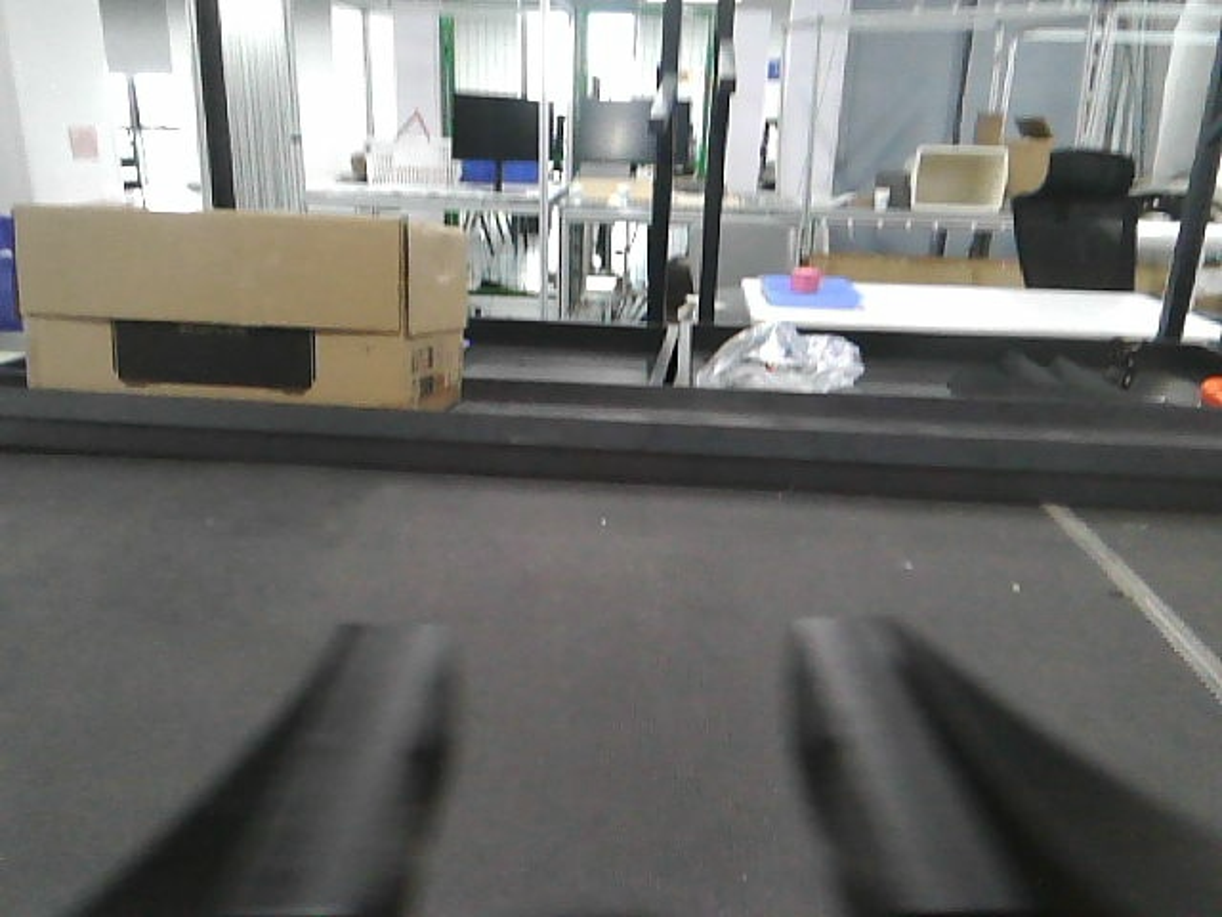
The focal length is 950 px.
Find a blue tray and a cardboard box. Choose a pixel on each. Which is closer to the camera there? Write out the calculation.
Blue tray: at (835, 295), depth ≈ 240.2 cm
Cardboard box: at (239, 308), depth ≈ 109.1 cm
Compare the depths: 109.1 < 240.2
Answer: cardboard box
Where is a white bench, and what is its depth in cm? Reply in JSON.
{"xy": [993, 308], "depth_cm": 234.6}
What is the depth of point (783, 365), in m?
1.759
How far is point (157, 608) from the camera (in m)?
0.804
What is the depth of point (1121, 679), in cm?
73.4
